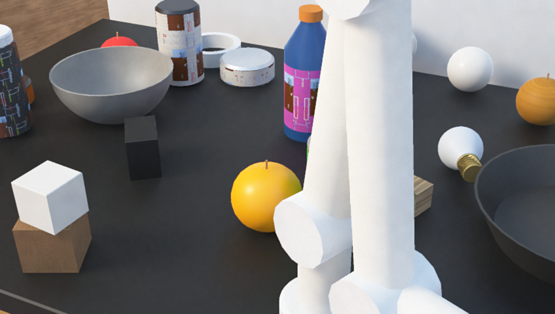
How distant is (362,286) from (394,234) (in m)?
0.046

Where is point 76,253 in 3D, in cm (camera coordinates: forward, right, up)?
(68.2, -19.9, -9.6)

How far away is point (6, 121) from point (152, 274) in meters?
0.356

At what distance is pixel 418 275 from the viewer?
0.513 meters

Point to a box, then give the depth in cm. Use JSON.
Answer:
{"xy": [142, 148], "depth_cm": 81.3}

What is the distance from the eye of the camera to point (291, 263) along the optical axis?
70.1cm

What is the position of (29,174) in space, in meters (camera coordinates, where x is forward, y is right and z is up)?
(0.657, -0.237, -0.017)

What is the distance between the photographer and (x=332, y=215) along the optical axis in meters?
0.530

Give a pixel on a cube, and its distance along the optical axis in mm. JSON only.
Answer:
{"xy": [50, 197], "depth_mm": 632}

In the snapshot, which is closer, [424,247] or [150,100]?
[424,247]

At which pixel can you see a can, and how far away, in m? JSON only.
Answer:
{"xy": [247, 67], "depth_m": 1.034}

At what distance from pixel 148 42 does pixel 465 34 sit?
54.0 cm

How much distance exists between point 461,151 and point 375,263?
36.1 centimetres

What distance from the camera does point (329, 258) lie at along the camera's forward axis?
55.1 centimetres

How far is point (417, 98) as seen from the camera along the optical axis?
3.347ft

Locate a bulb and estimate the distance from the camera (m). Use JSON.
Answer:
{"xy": [462, 152], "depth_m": 0.811}

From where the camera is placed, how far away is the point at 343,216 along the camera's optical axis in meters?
0.534

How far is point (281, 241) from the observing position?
0.567 meters

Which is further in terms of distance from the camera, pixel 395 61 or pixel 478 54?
pixel 478 54

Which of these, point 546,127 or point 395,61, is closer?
point 395,61

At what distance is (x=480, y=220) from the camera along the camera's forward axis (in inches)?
29.96
